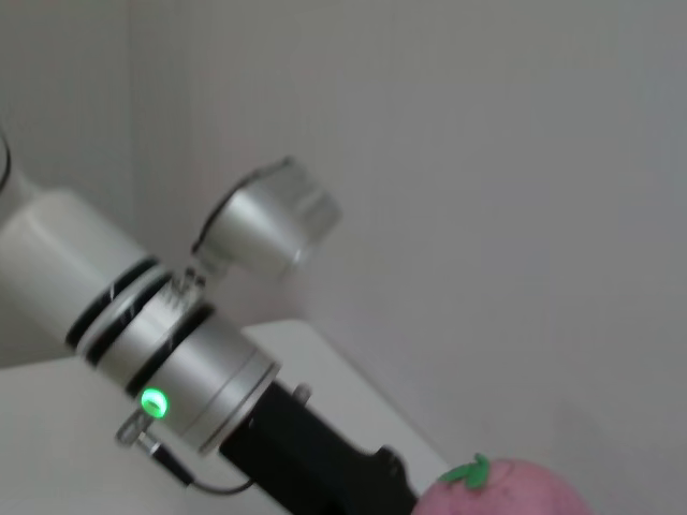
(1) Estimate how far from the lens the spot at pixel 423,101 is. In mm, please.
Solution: 616 mm
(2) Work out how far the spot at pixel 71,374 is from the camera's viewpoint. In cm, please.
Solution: 72.5 cm
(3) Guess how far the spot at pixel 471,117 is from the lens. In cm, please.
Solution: 57.2 cm
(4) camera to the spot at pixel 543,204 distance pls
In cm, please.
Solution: 52.9 cm
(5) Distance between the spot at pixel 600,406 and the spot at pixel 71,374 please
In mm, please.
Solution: 547 mm
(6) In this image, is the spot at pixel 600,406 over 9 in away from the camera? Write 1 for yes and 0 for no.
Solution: 1
